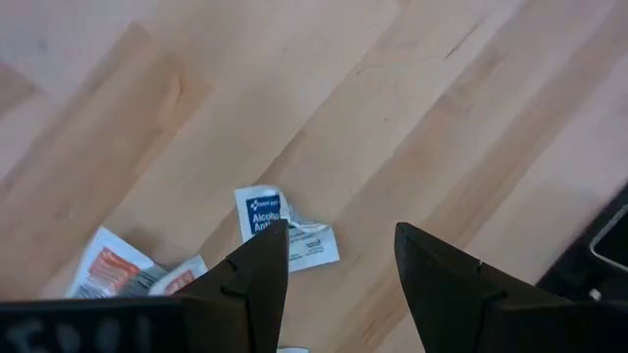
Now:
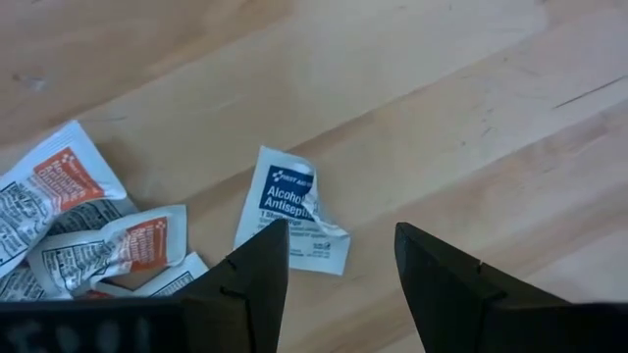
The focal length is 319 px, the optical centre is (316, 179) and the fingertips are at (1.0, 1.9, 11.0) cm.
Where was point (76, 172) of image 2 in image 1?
[116, 261]
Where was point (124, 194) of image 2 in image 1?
[152, 264]
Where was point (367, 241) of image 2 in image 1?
[348, 225]
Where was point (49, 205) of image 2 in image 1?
[108, 292]
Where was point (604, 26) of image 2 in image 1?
out of view
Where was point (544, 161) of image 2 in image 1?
[461, 103]
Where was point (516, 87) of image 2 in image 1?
[405, 59]
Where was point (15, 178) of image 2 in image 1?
[79, 282]
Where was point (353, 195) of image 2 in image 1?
[318, 195]
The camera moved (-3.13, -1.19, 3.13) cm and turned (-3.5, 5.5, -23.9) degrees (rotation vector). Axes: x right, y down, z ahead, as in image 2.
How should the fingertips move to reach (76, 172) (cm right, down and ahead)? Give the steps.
In image 1: (116, 261)
Lens distortion: small
With the camera's turn undone = (116, 261) rotated by (3.5, -5.5, 23.9) degrees = (59, 146)
Parallax in y = 146 - 172 = -26 px
Pixels from centre = 146 - 179 = -33 px
Depth = (focal length * move down - pixels from centre * move ahead) / parallax = (319 * (-1.19) - (-33) * 3.13) / (-26) = (-379.61 - (-103.29)) / (-26) = -276.32 / (-26) = 10.6 cm
Right of the camera ≈ -8.1 cm
Down from the camera ≈ -0.2 cm
Offset = (right, down, depth) - fingertips = (-8.1, -0.2, 10.6) - (1.0, 1.9, 11.0) = (-9.1, -2.1, -0.4) cm
Is that point where the fingertips would close? no
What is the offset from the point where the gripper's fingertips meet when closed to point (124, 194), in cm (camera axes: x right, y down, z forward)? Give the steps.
In image 1: (152, 264)
Lens distortion: small
With the camera's turn undone = (152, 264) rotated by (3.5, -5.5, 23.9) degrees = (95, 165)
Parallax in x = 95 - 124 = -29 px
Pixels from centre = 95 - 316 = -221 px
Depth = (focal length * move right - pixels from centre * move ahead) / parallax = (319 * (-3.13) - (-221) * 3.13) / (-29) = (-998.47 - (-691.73)) / (-29) = -306.74 / (-29) = 10.6 cm
Right of the camera = (x - centre x) * depth / focal length = (124 - 316) * 10.6 / 319 = -6.4 cm
Down from the camera = (y - centre y) * depth / focal length = (194 - 179) * 10.6 / 319 = 0.5 cm
Offset = (right, down, depth) - fingertips = (-6.4, 0.5, 10.6) - (1.0, 1.9, 11.0) = (-7.4, -1.4, -0.4) cm
Is that point where the fingertips would close? no
